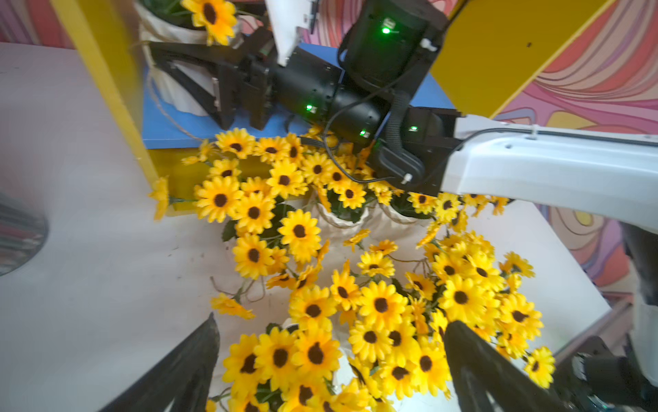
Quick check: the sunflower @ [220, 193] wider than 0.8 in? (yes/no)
yes
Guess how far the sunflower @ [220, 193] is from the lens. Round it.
about 8 in
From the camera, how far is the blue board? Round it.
about 9 in
